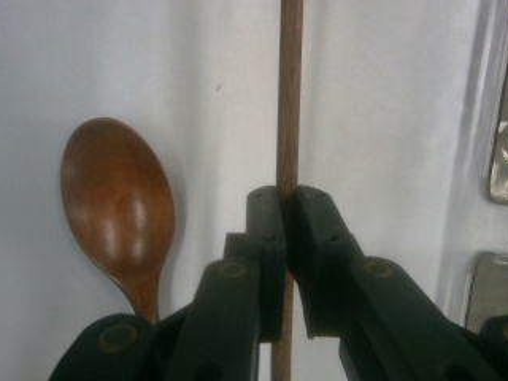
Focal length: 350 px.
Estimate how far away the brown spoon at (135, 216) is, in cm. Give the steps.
Real size ≈ 3.9 cm
Edges: (75, 237), (171, 204)
Apparent size = √((171 − 75)² + (237 − 204)²) = 102 px
Depth = focal length × real size / apparent size = 350 × 3.9 / 102 = 13.4 cm
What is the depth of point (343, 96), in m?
0.173
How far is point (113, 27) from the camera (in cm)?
14.3
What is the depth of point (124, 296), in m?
0.154
